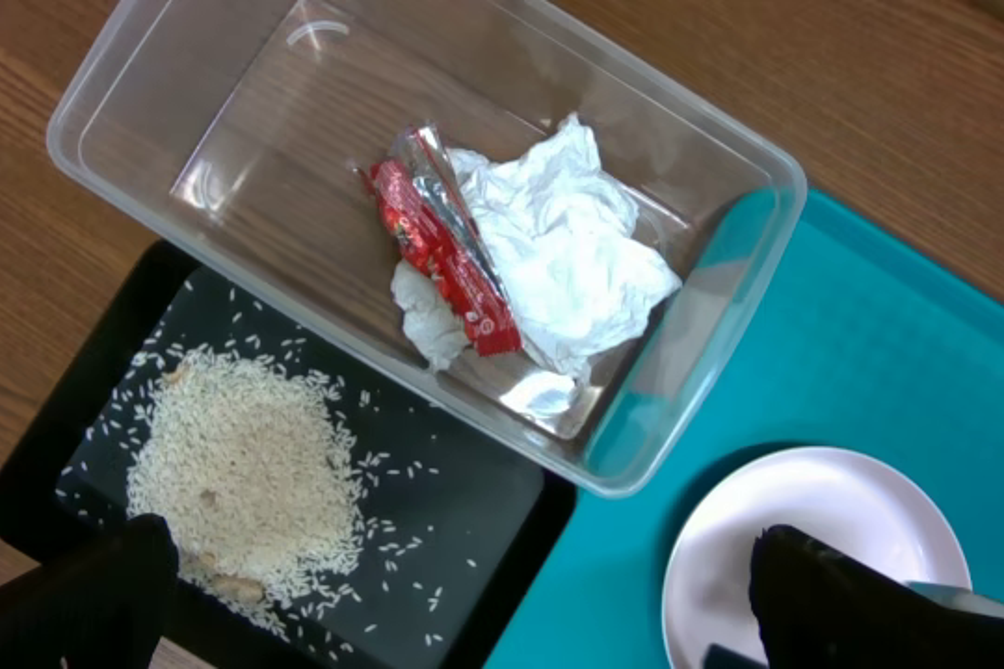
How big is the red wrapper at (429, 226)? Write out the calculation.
Actual span ≈ 12.2 cm
Opposite edges: (396, 147), (485, 355)
Span in pixels = sqrt((485 - 396)^2 + (355 - 147)^2) = 226 px
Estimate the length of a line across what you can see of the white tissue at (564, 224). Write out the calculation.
Actual span ≈ 12.3 cm
Opposite edges: (533, 147), (614, 345)
Span in pixels = sqrt((614 - 533)^2 + (345 - 147)^2) = 214 px
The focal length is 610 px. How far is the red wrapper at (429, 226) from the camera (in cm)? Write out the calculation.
Distance from the camera = focal length * actual span / span in pixels = 610 * 12.2 / 226 = 32.9 cm
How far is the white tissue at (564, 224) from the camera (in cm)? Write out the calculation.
Distance from the camera = focal length * actual span / span in pixels = 610 * 12.3 / 214 = 35.1 cm
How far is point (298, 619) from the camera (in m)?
0.35
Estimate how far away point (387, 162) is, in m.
0.33
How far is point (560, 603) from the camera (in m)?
0.36
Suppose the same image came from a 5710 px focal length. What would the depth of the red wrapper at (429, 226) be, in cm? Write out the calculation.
Distance from the camera = focal length * actual span / span in pixels = 5710 * 12.2 / 226 = 308.2 cm
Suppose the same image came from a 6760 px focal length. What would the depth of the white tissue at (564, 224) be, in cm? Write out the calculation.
Distance from the camera = focal length * actual span / span in pixels = 6760 * 12.3 / 214 = 388.5 cm
